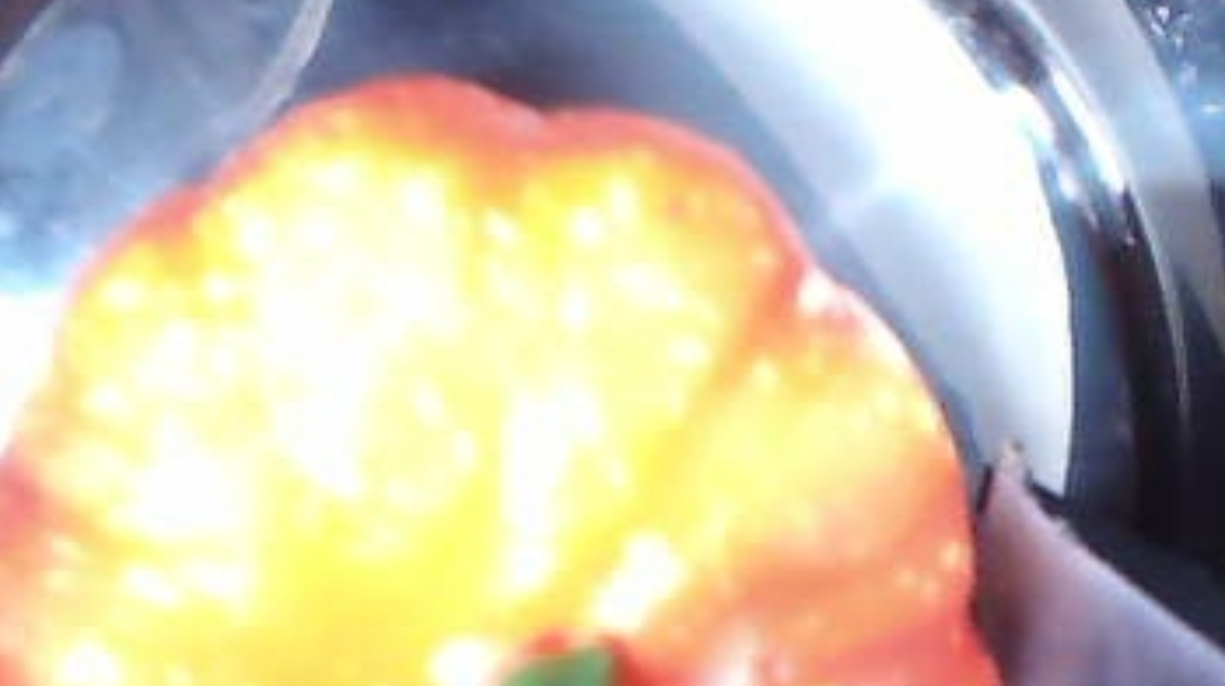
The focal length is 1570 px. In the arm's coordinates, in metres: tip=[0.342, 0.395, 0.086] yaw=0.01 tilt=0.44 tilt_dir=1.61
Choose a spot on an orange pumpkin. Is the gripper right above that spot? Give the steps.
Orange pumpkin: pixel (379, 421)
Where the gripper would land: (471, 506)
Offset right in the picture ≈ -0.006 m
Offset up in the picture ≈ 0.010 m
Picture right, in the arm's axes = (cos(yaw), sin(yaw)) = (cos(0.01), sin(0.01)) = (1.000, 0.010)
Picture up, in the arm's axes = (-sin(yaw), cos(yaw)) = (-0.010, 1.000)
Move = offset right × picture right + offset up × picture up = -0.006 × (1.000, 0.010) + 0.010 × (-0.010, 1.000) = (-0.006, 0.010) m
New position = tip + move = (0.342, 0.395) + (-0.006, 0.010) = (0.336, 0.405) m
Length of the move = √((-0.006)² + 0.010²) = 0.012 m
Lined up (within 0.02 m)? 0.012 < 0.02, so yes
